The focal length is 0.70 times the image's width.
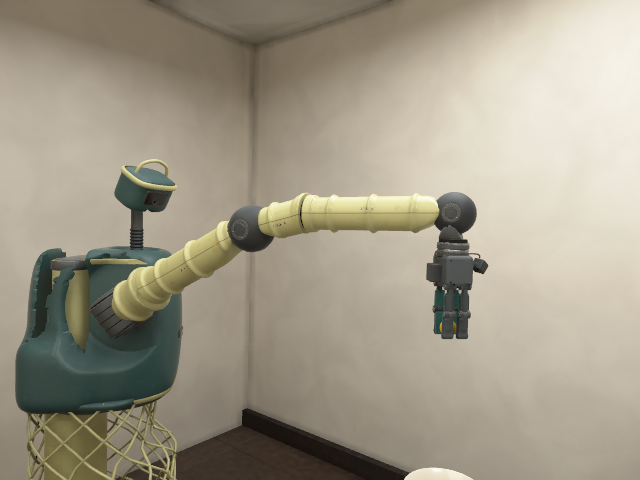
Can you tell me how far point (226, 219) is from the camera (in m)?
3.088

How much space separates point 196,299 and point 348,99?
5.145 ft

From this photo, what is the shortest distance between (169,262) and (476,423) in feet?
5.866

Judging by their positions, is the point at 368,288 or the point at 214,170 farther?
the point at 214,170

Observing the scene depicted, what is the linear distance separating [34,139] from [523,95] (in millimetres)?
2307

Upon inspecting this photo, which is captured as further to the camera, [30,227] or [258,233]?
[30,227]

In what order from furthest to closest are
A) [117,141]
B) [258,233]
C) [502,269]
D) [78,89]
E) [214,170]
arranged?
[214,170]
[117,141]
[78,89]
[502,269]
[258,233]

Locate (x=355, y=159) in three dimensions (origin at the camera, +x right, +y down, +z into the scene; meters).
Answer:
(0.210, -0.475, 2.689)

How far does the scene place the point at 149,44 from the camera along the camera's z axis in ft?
8.555

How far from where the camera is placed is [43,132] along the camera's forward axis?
2.200 metres

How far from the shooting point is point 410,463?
247.6 centimetres

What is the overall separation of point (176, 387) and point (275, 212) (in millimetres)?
2185

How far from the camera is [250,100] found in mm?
3215

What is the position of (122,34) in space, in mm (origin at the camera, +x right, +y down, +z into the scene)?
(-1077, -1121, 2483)

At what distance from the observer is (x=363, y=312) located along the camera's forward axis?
266.1 cm

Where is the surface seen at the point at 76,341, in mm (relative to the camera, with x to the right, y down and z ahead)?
(-758, 316, 1418)

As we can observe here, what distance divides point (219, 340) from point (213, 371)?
0.206 metres

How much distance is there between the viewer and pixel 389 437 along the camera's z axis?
8.390 feet

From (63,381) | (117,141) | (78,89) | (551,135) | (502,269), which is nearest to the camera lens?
(63,381)

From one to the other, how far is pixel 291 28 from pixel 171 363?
7.480 feet

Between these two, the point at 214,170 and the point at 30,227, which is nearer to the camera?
the point at 30,227

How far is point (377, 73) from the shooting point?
2589 millimetres

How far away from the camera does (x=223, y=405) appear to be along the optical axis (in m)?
3.128
